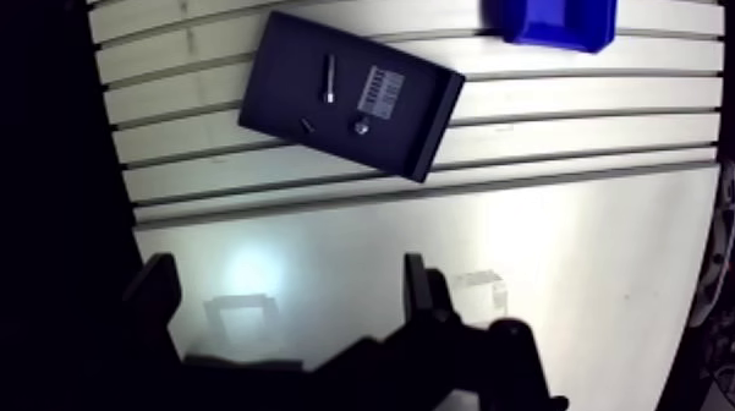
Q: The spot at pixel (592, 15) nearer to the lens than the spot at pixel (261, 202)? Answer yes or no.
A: Yes.
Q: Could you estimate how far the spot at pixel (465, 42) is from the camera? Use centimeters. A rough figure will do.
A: About 48 cm.
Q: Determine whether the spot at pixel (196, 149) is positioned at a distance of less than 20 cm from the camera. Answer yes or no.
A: No.
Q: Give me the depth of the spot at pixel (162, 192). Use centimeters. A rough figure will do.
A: About 53 cm.
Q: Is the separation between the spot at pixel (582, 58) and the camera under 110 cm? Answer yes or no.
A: Yes.
